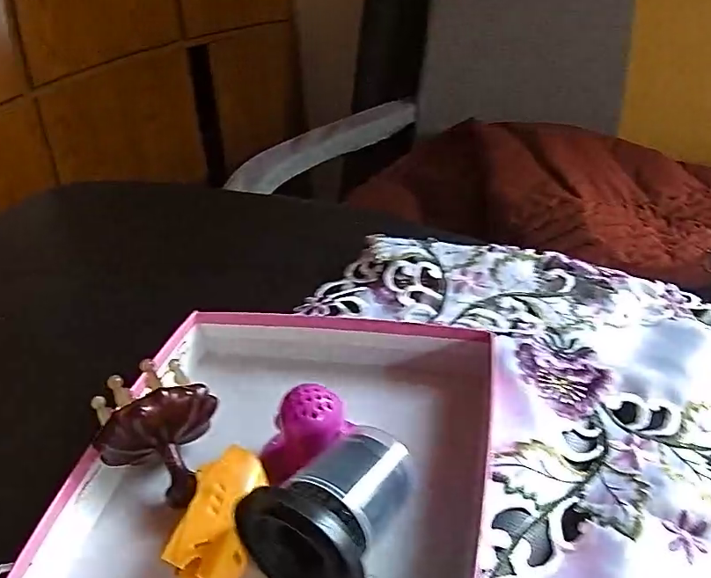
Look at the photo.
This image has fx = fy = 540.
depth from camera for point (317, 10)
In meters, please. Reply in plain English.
The range from the camera to point (317, 10) is 1.352 m.

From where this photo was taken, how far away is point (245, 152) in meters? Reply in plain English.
Point (245, 152) appears at a camera distance of 1.338 m.

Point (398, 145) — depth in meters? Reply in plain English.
From where the picture was taken, point (398, 145) is about 1.056 m away.

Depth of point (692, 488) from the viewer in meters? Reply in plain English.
The depth of point (692, 488) is 0.227 m.

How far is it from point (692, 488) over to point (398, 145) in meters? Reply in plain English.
The segment joining point (692, 488) and point (398, 145) has a length of 0.917 m.

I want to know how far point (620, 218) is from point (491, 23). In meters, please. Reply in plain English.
The distance from point (620, 218) to point (491, 23) is 0.507 m.

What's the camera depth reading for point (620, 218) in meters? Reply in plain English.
In this image, the depth of point (620, 218) is roughly 0.583 m.

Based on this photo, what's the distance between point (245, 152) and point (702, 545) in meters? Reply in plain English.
The real-world distance between point (245, 152) and point (702, 545) is approximately 1.308 m.

